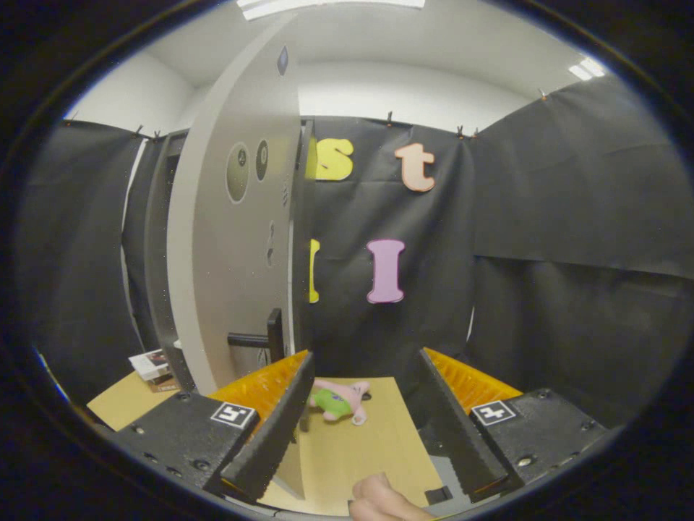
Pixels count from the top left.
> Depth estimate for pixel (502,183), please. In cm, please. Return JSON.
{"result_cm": 71.4}
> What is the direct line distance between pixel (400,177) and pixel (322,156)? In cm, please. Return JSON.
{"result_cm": 33.5}
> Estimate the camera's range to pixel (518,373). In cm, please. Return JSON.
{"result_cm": 58.3}
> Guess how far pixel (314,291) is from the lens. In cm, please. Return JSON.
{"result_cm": 93.8}
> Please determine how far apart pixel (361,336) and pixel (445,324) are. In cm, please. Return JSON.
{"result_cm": 37.7}
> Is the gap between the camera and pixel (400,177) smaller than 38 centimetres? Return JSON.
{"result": false}
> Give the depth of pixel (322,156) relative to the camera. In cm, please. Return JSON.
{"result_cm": 88.4}
